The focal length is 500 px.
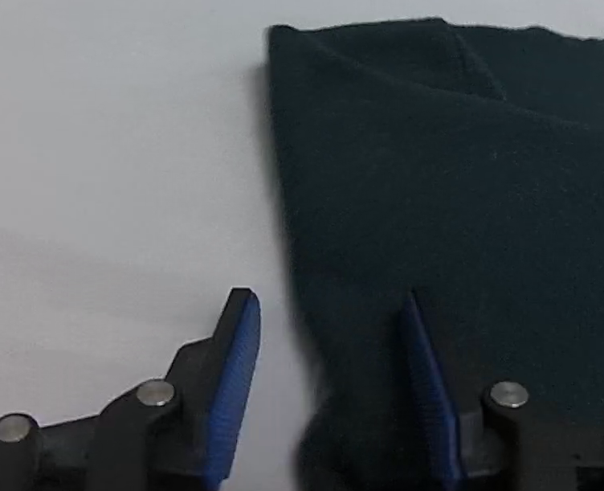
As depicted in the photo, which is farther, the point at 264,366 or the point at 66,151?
the point at 66,151

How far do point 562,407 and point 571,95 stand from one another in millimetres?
146

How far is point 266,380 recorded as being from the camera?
0.130 metres

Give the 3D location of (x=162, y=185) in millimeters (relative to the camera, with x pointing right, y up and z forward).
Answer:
(-46, 19, 157)

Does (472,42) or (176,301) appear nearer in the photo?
(176,301)

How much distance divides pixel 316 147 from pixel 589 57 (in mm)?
176

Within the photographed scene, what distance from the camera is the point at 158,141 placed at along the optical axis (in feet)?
0.542

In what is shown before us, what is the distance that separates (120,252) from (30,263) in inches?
1.17

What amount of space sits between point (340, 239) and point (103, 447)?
9.3 cm

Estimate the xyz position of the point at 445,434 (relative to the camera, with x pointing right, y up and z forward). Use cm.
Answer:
(2.4, -3.3, 7.7)

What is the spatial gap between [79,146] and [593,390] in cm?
18.5

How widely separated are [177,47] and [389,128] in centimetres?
9.8

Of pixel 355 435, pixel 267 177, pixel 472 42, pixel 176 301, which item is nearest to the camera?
pixel 355 435

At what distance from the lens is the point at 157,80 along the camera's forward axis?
0.180 metres

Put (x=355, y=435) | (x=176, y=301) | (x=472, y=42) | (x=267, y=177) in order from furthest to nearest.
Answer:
(x=472, y=42), (x=267, y=177), (x=176, y=301), (x=355, y=435)

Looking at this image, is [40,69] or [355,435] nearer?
[355,435]

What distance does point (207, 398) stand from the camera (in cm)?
8.5

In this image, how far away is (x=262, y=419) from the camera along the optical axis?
125mm

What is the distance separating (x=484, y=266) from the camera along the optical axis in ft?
0.460

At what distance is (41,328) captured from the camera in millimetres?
128

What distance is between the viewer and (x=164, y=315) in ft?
0.445

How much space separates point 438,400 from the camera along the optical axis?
0.084m

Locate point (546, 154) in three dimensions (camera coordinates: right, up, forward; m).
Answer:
(0.090, 0.031, 0.162)
